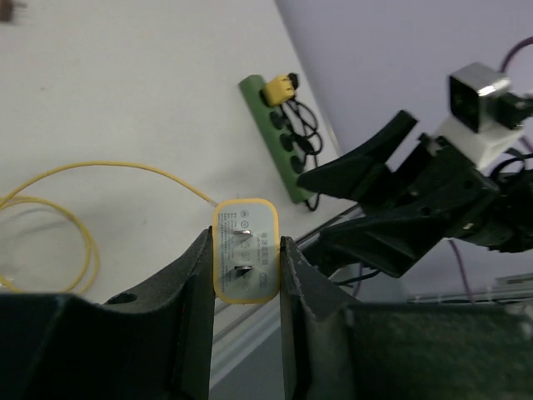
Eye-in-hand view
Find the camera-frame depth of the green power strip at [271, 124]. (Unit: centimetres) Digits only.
58.9
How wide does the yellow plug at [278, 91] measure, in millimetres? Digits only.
56
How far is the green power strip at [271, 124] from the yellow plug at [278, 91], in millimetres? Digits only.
59
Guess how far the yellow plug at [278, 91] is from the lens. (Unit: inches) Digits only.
22.6
